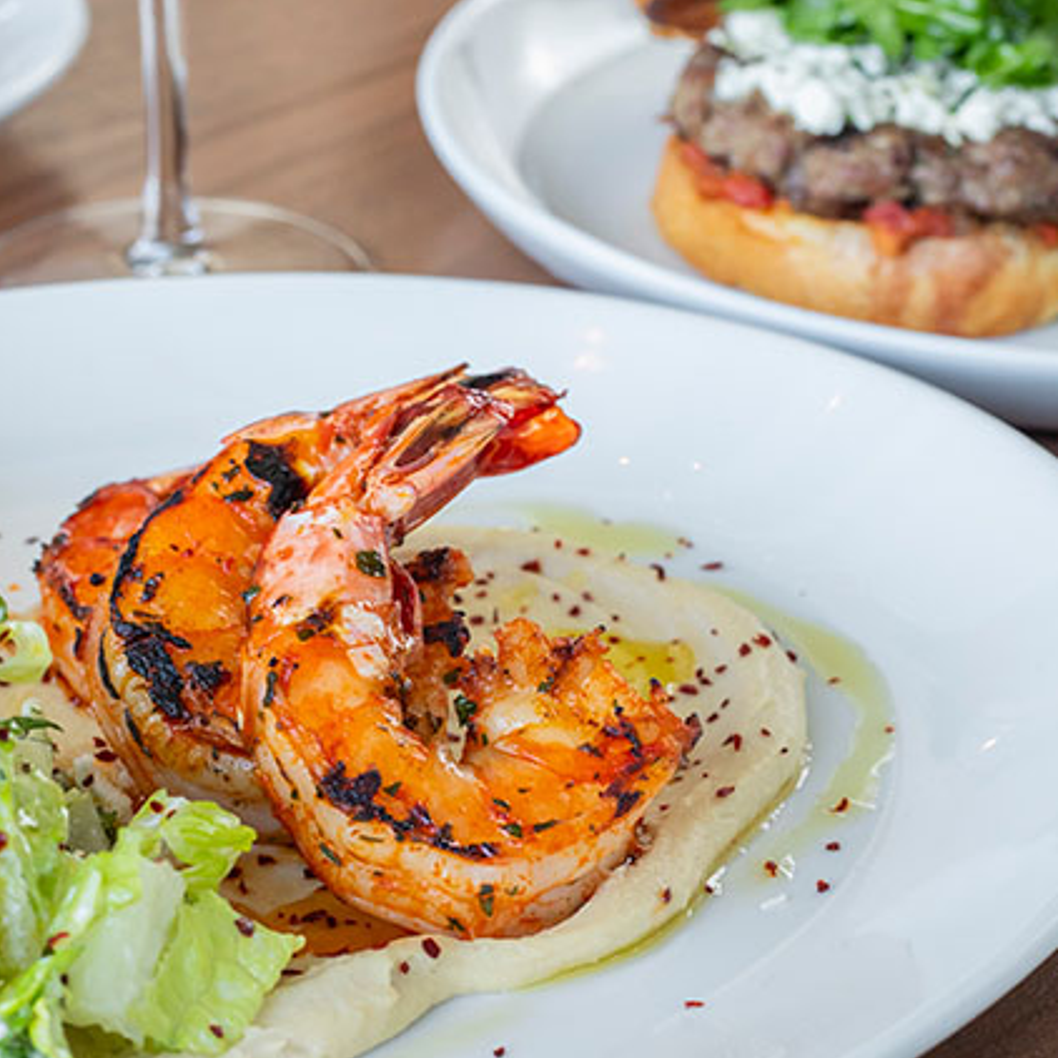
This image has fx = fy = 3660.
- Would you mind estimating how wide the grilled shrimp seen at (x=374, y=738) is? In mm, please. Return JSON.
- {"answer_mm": 61}
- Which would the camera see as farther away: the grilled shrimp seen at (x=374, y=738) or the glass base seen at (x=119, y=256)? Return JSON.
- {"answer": "glass base"}
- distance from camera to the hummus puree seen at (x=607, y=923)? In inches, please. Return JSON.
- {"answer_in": 17.4}
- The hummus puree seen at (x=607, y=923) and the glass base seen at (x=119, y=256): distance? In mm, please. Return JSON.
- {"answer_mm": 208}
